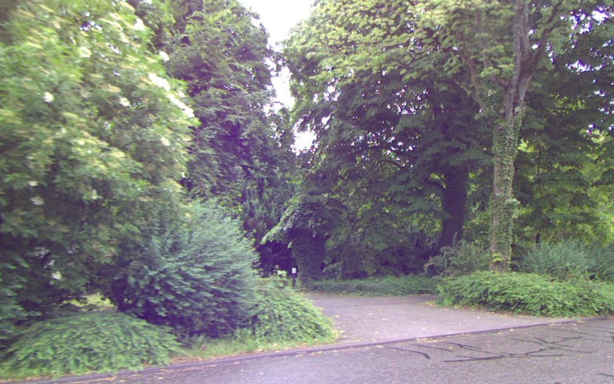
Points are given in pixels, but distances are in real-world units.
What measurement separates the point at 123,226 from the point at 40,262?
153 cm

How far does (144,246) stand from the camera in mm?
7352

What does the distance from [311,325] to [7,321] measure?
471cm

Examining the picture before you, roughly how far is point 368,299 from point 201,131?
20.7 feet

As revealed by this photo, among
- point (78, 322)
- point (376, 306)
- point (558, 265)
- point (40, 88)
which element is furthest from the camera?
point (558, 265)

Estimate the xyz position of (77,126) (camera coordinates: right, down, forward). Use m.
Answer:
(-2.84, -0.78, 6.43)

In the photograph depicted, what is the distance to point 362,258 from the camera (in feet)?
88.0

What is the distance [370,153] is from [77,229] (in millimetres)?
16780

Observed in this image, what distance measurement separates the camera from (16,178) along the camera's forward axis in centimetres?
538

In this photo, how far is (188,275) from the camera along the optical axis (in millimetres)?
7452

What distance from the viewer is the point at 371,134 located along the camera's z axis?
22406 millimetres

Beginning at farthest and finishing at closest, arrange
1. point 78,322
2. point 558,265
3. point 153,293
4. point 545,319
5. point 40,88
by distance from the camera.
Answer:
point 558,265
point 545,319
point 153,293
point 78,322
point 40,88

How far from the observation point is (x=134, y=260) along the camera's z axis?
7.26 metres

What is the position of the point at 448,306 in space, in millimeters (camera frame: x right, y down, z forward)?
(3349, 2638, 13097)

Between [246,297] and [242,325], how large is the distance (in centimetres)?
43

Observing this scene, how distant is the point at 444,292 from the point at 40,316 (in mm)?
10591

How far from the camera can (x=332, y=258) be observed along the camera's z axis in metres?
25.6

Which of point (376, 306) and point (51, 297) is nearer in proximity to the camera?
point (51, 297)

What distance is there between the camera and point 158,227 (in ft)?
25.7

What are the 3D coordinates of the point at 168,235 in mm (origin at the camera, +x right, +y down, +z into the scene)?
(-2016, 602, 7563)

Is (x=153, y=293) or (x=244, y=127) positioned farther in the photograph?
(x=244, y=127)

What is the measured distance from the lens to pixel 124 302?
804 centimetres

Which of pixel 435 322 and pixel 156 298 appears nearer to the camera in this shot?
pixel 156 298
